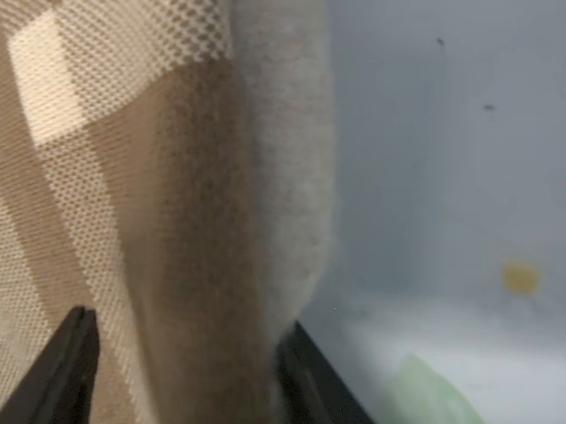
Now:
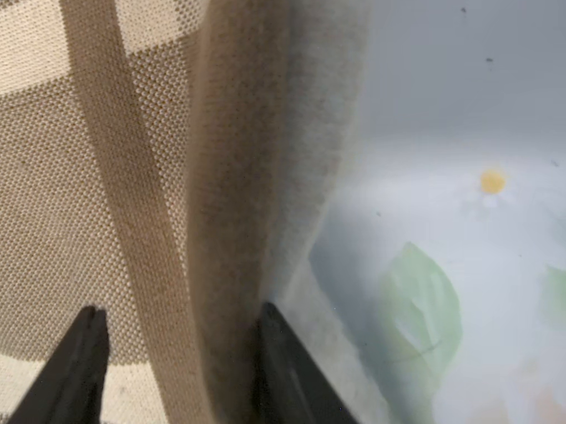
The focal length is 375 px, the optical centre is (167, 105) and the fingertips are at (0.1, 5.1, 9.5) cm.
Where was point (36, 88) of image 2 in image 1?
out of view
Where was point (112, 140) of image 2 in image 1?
[37, 239]
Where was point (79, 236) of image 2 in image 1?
[23, 340]
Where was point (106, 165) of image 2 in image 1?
[36, 267]
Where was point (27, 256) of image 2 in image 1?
out of view
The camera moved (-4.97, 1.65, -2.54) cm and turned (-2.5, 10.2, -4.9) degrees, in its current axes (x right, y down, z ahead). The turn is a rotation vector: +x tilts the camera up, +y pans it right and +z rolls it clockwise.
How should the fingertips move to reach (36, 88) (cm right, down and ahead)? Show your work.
Match in image 1: out of view, so can't triangulate
Depth by eye ≈ 14.7 cm
Right of the camera = (x − centre x) × depth ÷ focal length = (36 − 167) × 14.7 ÷ 375 = -5.1 cm
Down from the camera = (y − centre y) × depth ÷ focal length = (88 − 105) × 14.7 ÷ 375 = -0.7 cm
From the fingertips = (right, down, depth) − fingertips = (-5.1, -0.7, 14.7) − (0.1, 5.1, 9.5) = (-5.2, -5.8, 5.2) cm
If I closed now, would that point be between the fingertips? no
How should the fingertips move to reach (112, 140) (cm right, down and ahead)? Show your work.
Match in image 1: (37, 239)
Lens distortion: small
Corrected for the turn = (37, 239) rotated by (2.5, -10.2, 4.9) degrees = (-52, 216)
Parallax in x = -52 − 112 = -164 px
Pixels from centre = -52 − 167 = -219 px
Depth = (focal length × move right − pixels from centre × move ahead) ÷ parallax = (375 × (-4.97) − (-219) × (-2.54)) ÷ (-164) = (-1863.75 − 556.26) ÷ (-164) = -2420.01 ÷ (-164) = 14.8 cm
Right of the camera = (x − centre x) × depth ÷ focal length = (112 − 167) × 14.8 ÷ 375 = -2.2 cm
Down from the camera = (y − centre y) × depth ÷ focal length = (140 − 105) × 14.8 ÷ 375 = 1.4 cm
From the fingertips = (right, down, depth) − fingertips = (-2.2, 1.4, 14.8) − (0.1, 5.1, 9.5) = (-2.3, -3.7, 5.3) cm
If I closed now, would that point be between the fingertips? no
